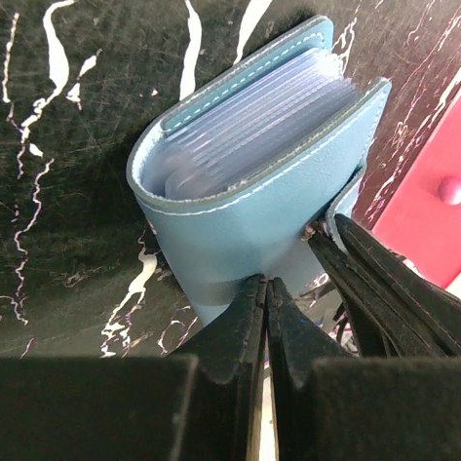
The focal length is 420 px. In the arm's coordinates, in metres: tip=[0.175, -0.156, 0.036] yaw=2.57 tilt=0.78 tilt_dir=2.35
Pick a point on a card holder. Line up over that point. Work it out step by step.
Card holder: pixel (228, 234)
Going straight down, the gripper lands at: (213, 232)
Offset right in the image ≈ -0.012 m, after correcting for the viewing angle (in raw pixels, the point is right of the landing spot)
Offset up in the image ≈ 0.045 m
Image right, in the arm's axes = (cos(yaw), sin(yaw)) = (cos(2.57), sin(2.57)) = (-0.841, 0.541)
Image up, in the arm's axes = (-sin(yaw), cos(yaw)) = (-0.541, -0.841)
Move = offset right × image right + offset up × image up = -0.012 × (-0.841, 0.541) + 0.045 × (-0.541, -0.841) = (-0.014, -0.044) m
New position = tip + move = (0.175, -0.156) + (-0.014, -0.044) = (0.161, -0.200) m
Distance to move = √((-0.014)² + (-0.044)²) = 0.046 m
Already lined up (within 0.02 m)? 0.046 ≥ 0.02, so no
